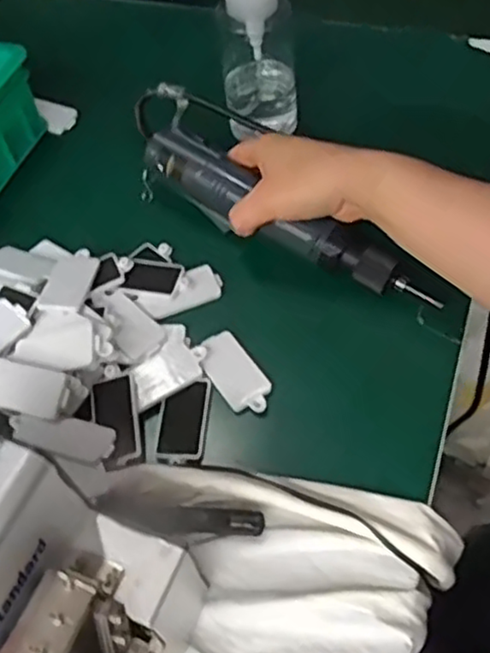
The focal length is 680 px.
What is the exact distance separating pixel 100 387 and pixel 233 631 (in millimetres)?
181

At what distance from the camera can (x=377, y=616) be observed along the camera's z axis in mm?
375

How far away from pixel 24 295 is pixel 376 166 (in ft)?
0.880

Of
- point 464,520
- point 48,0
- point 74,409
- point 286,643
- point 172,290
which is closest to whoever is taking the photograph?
point 286,643

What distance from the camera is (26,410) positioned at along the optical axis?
0.460m

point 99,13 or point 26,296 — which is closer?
point 26,296

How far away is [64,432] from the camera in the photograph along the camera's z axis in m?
0.444

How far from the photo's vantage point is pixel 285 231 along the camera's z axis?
1.680ft

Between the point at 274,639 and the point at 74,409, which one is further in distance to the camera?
the point at 74,409

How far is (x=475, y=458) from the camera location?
0.967 m

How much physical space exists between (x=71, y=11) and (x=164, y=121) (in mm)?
311

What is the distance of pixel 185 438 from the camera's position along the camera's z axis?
455 mm

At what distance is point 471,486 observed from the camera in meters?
1.023

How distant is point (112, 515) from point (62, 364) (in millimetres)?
110

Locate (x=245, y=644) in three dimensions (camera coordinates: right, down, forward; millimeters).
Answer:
(0, 178, 382)

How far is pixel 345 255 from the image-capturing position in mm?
499

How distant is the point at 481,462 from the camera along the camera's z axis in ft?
3.172

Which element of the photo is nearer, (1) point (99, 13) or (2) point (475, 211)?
(2) point (475, 211)

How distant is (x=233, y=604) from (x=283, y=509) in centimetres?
6.1

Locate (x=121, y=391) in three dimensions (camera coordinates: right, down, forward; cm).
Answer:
(-8.4, 4.4, 46.8)

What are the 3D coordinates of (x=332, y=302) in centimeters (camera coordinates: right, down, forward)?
(6.6, -1.8, 51.4)

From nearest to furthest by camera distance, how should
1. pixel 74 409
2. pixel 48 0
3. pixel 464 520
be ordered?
pixel 74 409 → pixel 48 0 → pixel 464 520

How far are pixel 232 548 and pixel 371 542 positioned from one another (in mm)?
82
